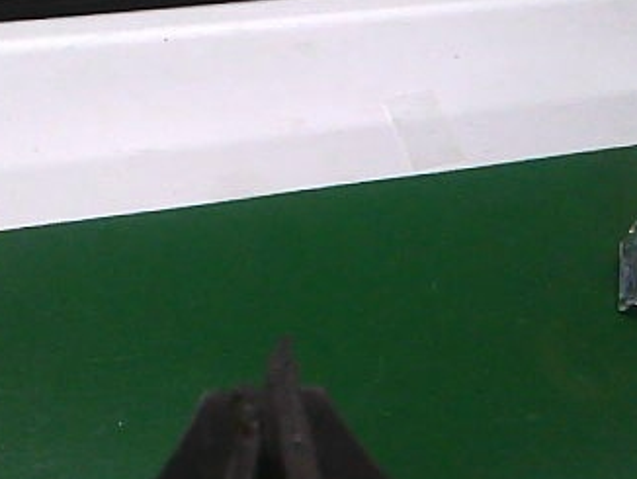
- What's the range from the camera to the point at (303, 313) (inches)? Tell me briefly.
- It's 14.4 in away.
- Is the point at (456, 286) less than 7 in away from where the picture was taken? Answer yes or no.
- no
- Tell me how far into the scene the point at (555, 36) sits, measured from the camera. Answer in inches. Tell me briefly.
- Estimated at 22.0 in.
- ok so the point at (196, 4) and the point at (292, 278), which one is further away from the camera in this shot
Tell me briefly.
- Probably the point at (196, 4).
